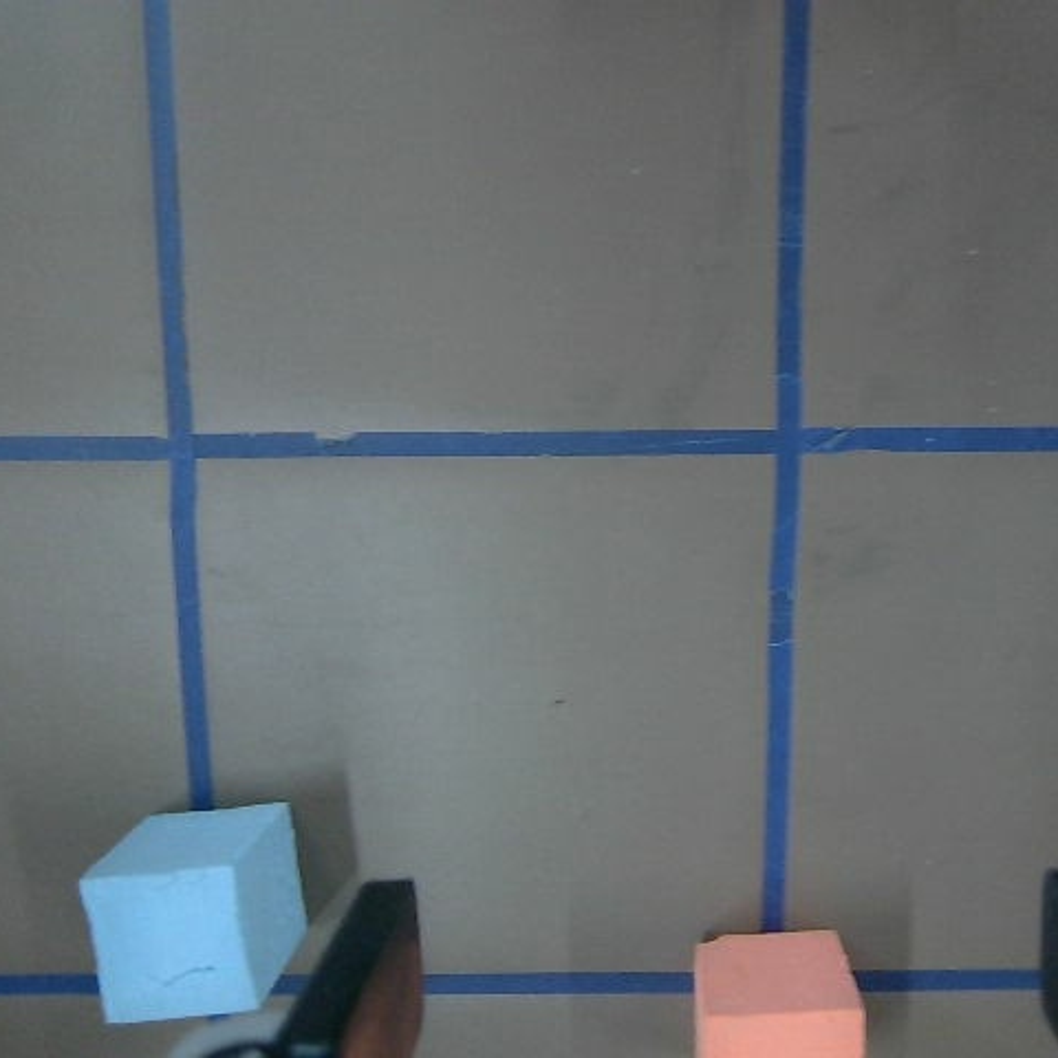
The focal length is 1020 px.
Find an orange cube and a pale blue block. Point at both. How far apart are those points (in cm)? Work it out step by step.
Orange cube: at (772, 992), depth: about 40.5 cm
Pale blue block: at (195, 913), depth: about 38.1 cm
Offset across the image: about 22.3 cm
Depth offset = 40.5 - 38.1 = 2.4 cm
Total distance = sqrt(offset across the image^2 + depth offset^2) = sqrt(22.3^2 + 2.4^2) = 22.4 cm
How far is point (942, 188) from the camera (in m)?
0.40
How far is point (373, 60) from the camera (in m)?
0.39
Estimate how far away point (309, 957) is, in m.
0.45
